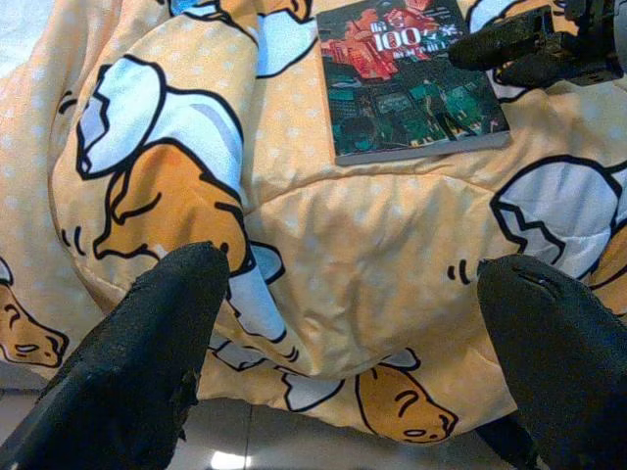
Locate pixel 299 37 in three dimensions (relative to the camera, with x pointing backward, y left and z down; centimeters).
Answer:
(-43.0, 2.1, -21.2)

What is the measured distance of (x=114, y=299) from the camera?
404mm

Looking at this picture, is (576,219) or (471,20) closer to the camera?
(576,219)

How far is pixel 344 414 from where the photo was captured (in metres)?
0.567

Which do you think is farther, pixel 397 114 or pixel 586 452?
pixel 397 114

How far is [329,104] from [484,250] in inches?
7.36

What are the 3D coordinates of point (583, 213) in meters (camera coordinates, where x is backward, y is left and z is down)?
(-0.334, -0.221, -0.017)

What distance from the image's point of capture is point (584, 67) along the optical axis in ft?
0.897

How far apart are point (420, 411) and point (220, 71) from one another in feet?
1.528

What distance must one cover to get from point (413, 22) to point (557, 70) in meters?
0.164

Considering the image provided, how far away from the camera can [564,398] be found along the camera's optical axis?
7.0 cm

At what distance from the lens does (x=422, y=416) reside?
20.45 inches

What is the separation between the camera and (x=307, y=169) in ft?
1.107

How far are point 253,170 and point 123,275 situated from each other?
168 mm

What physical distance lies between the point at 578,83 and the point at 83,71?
0.430 metres

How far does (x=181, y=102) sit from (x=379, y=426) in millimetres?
476

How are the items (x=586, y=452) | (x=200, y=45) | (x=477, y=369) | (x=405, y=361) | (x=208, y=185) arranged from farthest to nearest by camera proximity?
(x=405, y=361), (x=477, y=369), (x=200, y=45), (x=208, y=185), (x=586, y=452)

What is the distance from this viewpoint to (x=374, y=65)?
38.0 cm

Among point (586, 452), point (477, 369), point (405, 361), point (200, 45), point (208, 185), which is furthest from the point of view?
point (405, 361)

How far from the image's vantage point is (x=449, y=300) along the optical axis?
36.8 centimetres

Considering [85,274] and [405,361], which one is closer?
[85,274]

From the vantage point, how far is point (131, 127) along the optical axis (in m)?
0.348

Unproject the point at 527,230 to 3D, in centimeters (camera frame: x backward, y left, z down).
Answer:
(-33.8, -17.6, -0.3)
